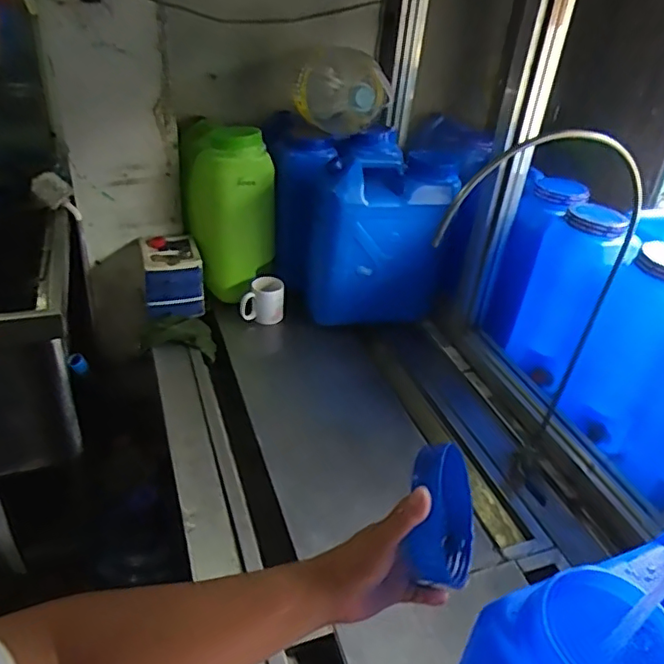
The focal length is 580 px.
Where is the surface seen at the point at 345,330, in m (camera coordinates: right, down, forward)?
(0.033, -0.004, 1.426)

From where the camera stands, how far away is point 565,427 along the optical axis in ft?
3.56

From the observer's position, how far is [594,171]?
116.9 centimetres

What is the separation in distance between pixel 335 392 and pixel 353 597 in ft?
2.63

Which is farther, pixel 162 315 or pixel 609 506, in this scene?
pixel 162 315

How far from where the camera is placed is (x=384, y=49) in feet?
4.82

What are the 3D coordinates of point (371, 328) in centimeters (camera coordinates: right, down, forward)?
(9.7, -0.9, 143.0)

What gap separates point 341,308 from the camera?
54.39 inches

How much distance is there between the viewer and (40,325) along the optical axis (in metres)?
1.05

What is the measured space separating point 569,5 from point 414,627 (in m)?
1.03

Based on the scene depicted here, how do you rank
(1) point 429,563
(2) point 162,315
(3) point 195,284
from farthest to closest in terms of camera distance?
(2) point 162,315 > (3) point 195,284 > (1) point 429,563

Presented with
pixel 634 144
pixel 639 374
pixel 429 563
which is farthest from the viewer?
pixel 634 144

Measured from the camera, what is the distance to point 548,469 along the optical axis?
3.587 feet

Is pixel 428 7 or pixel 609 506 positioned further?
pixel 428 7

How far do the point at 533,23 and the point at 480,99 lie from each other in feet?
2.00

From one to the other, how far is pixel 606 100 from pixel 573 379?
0.67 meters

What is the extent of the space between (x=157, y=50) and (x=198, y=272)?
0.52 metres

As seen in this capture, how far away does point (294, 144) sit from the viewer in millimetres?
1425

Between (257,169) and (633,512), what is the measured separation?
3.369 ft

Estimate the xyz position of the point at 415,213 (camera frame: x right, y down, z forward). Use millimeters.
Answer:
(181, -257, 1263)

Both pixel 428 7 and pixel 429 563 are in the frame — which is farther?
pixel 428 7

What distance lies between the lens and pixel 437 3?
143.2cm

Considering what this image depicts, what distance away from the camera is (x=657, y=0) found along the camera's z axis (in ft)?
3.92
